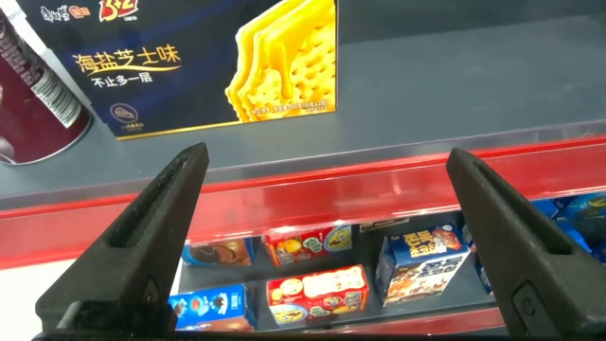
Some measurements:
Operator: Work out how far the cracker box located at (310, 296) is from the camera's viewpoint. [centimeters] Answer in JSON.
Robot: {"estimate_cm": 44.4}
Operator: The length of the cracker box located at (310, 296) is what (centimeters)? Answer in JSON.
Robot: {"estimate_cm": 14.3}
